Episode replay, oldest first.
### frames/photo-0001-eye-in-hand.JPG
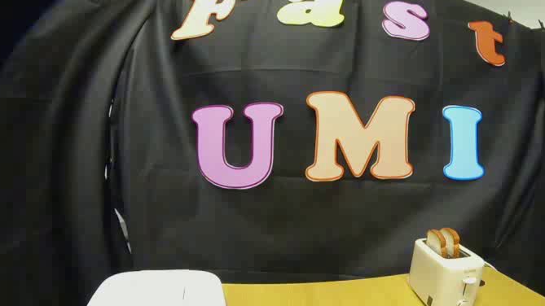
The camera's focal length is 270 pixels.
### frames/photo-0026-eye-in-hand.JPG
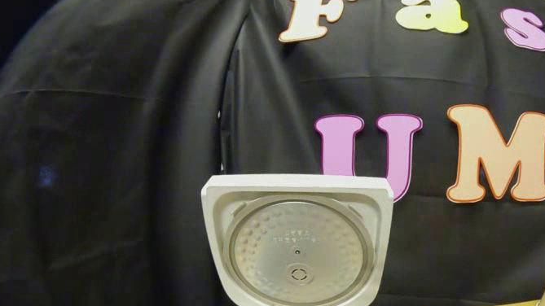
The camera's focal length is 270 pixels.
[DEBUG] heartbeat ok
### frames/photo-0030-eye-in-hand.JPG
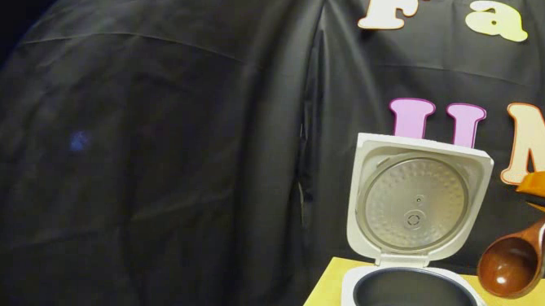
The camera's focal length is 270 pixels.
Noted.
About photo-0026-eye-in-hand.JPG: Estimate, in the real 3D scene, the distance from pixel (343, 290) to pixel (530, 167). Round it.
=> The distance is about 62 centimeters.
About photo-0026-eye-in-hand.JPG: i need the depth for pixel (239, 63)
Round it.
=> 80 centimeters.
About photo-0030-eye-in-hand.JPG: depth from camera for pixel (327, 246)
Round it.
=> Somewhere near 77 centimeters.
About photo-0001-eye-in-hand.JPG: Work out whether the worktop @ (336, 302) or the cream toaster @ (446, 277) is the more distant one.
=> The more distant is the worktop.
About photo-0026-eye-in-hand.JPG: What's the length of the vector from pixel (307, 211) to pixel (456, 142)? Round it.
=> About 50 centimeters, straight-line.
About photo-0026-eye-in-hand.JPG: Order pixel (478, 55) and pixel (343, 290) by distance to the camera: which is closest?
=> That would be pixel (343, 290).
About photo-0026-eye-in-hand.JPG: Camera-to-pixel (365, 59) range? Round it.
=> It's roughly 69 centimeters from the lens.
